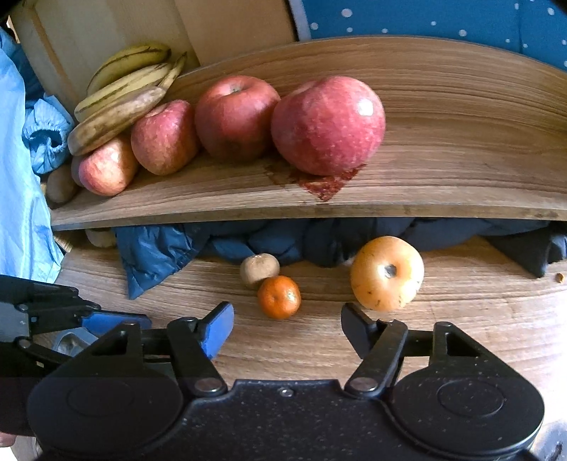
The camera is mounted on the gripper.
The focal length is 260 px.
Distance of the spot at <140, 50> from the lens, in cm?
16.8 centimetres.

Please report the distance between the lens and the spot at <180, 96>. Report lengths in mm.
199 millimetres.

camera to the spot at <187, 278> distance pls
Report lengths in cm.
22.9 centimetres.

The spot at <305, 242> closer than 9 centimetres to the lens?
No.

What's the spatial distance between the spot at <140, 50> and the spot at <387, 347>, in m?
0.286 metres.

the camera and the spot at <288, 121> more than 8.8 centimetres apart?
Yes.

